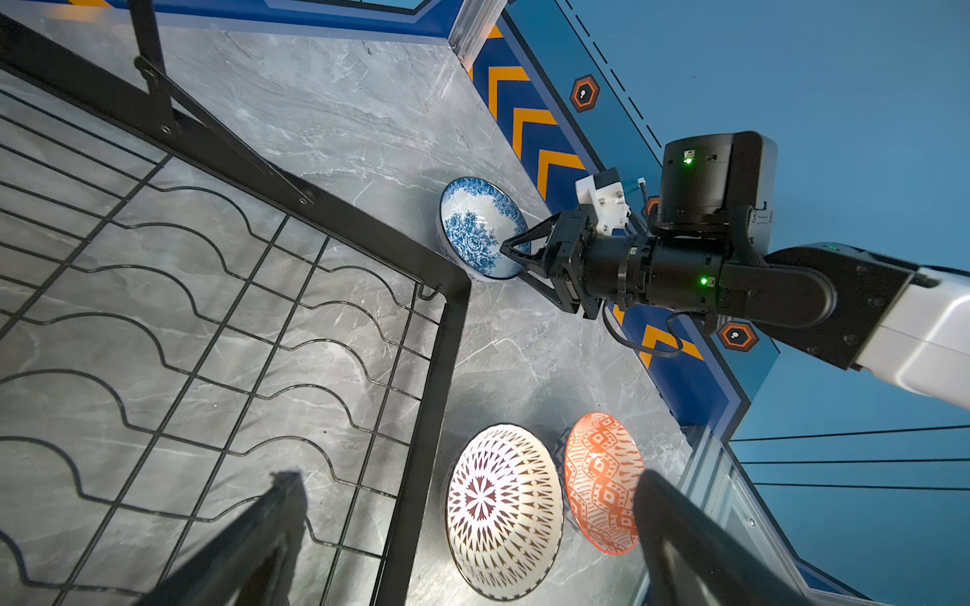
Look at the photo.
The dish rack at (x=230, y=333) never gets reached by a sideways scan starting at the image centre if the scan goes which way, left or right? right
If you read the photo like a line of Hebrew text, does the dish rack at (x=230, y=333) come after or before the middle? after
